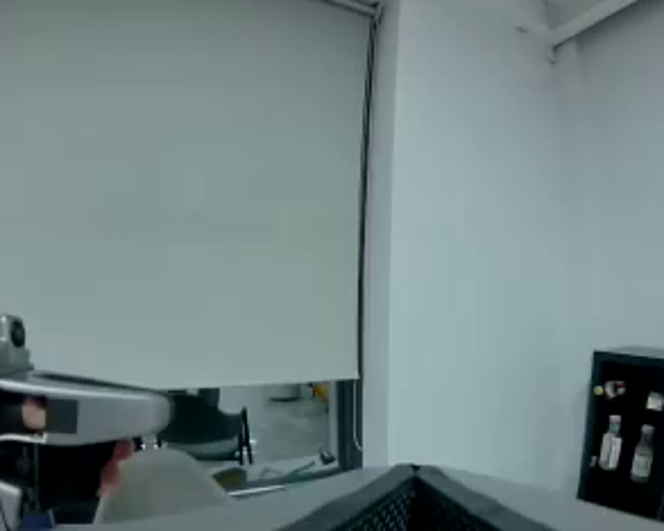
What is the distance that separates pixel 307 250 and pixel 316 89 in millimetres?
669

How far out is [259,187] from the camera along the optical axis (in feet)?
4.177

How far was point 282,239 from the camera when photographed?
127.5 cm

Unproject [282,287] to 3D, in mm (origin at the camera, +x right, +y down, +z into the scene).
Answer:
(-180, 76, 1256)

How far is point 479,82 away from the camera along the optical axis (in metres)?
1.380

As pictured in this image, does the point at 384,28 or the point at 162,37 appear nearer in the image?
the point at 162,37

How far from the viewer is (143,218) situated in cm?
114.9

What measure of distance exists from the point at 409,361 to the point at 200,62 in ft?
4.460

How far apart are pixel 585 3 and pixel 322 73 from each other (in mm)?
1422

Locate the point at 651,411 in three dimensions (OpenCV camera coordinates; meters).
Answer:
(1.055, 0.484, 0.762)

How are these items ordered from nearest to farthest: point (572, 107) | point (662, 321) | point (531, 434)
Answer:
1. point (662, 321)
2. point (531, 434)
3. point (572, 107)

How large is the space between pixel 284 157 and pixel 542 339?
137.5 centimetres

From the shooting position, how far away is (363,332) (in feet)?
4.283

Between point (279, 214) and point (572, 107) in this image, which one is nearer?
point (279, 214)

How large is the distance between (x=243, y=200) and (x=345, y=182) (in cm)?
39.6

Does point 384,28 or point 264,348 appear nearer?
point 264,348

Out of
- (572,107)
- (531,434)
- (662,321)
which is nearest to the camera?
(662,321)

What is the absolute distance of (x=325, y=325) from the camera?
4.214 ft

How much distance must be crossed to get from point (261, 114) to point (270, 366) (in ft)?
3.046

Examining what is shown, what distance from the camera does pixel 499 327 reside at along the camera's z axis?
1.286 metres

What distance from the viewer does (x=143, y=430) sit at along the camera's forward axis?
191 millimetres

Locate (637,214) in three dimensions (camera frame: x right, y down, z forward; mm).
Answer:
(1335, -273, 1143)

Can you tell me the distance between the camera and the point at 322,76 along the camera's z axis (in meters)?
1.389
